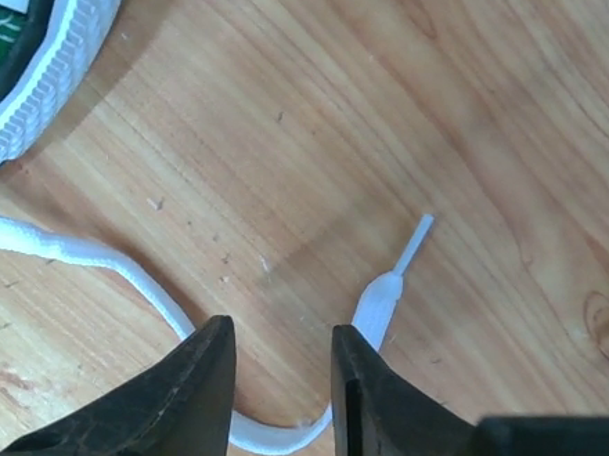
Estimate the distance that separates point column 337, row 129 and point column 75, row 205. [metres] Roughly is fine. 0.07
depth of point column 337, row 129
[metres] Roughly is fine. 0.14
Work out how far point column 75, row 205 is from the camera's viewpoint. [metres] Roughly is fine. 0.16
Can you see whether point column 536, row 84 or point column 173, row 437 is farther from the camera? point column 536, row 84
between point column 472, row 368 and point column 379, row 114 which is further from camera point column 472, row 368
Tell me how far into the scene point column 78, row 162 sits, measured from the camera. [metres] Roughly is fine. 0.15
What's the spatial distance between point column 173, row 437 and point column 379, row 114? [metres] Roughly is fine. 0.09
